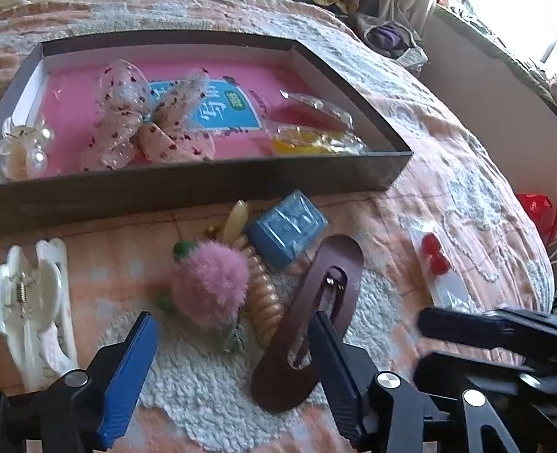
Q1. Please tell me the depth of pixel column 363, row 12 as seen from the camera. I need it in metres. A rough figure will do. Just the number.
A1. 1.48

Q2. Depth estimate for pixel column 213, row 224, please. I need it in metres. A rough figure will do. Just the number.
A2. 0.18

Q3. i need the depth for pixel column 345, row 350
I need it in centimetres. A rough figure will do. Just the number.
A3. 9

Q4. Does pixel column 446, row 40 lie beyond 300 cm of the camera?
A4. No.

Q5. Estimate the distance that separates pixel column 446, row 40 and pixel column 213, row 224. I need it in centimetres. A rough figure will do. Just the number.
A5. 188

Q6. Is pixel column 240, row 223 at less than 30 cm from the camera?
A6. Yes.

